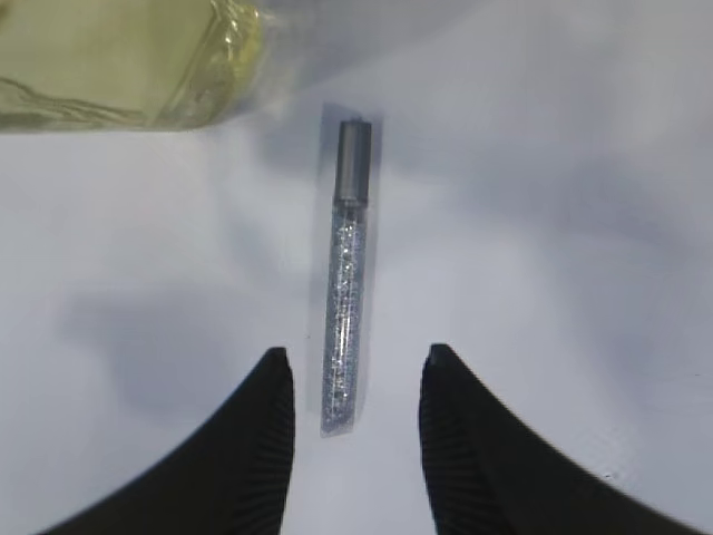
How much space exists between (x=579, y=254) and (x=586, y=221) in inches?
0.53

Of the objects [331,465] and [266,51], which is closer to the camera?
[266,51]

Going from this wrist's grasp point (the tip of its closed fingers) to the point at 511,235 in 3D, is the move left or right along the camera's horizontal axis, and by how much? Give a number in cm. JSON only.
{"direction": "right", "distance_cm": 6.2}

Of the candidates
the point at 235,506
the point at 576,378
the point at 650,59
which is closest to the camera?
the point at 235,506

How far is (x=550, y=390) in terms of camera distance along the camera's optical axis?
22.8cm

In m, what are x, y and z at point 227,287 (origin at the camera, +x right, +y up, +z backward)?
(-0.056, -0.017, -0.234)

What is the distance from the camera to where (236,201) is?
0.745 ft

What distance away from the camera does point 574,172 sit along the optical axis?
0.211 metres

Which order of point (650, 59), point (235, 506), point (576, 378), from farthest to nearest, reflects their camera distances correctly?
point (576, 378) > point (650, 59) > point (235, 506)

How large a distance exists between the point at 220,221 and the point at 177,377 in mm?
74

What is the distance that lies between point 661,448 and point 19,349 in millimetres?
283

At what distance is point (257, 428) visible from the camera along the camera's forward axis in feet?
0.277

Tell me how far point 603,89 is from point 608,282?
0.243ft

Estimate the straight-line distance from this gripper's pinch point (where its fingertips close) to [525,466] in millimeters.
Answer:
53

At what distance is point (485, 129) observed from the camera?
21.2cm

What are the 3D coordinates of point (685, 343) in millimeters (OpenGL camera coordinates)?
(130, -39, -219)

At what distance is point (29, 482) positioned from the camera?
26.4cm

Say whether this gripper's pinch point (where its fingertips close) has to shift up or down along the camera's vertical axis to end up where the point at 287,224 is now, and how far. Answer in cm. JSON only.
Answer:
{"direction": "up", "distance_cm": 3.4}

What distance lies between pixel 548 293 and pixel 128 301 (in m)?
0.178

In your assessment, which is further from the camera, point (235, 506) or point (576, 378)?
point (576, 378)

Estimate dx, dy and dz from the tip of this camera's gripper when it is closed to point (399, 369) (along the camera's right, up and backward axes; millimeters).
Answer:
(18, -27, -112)

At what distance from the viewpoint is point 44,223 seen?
23.8cm

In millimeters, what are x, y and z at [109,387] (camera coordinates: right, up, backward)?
(-113, -64, -249)

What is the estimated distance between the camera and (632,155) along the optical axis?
0.682ft

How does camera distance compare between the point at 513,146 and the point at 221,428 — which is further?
the point at 513,146

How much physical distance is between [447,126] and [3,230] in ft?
0.641

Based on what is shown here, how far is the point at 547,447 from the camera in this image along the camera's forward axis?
0.080 metres
